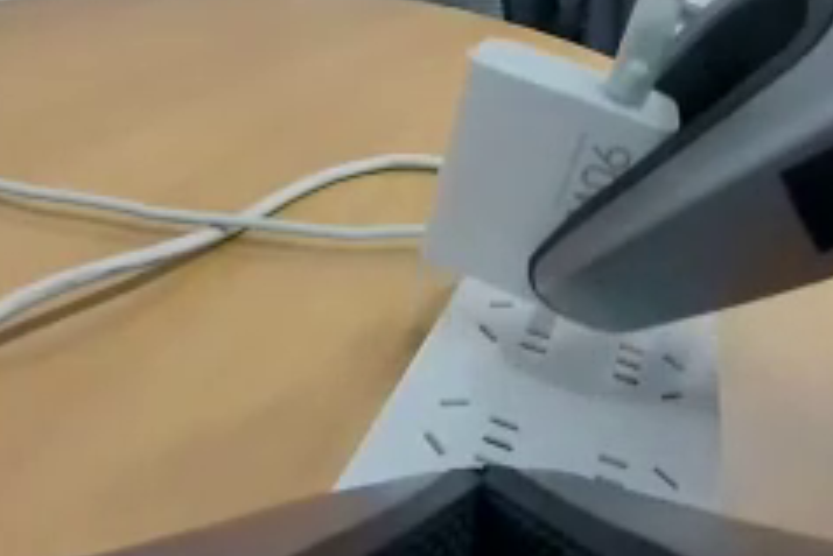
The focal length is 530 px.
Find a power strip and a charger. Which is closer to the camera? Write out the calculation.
Power strip: at (505, 382), depth ≈ 13.4 cm
Charger: at (544, 141), depth ≈ 11.3 cm
Depths: 11.3 < 13.4
Closer: charger
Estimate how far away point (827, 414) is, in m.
0.168
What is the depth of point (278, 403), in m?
0.141
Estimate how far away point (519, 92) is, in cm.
11.0
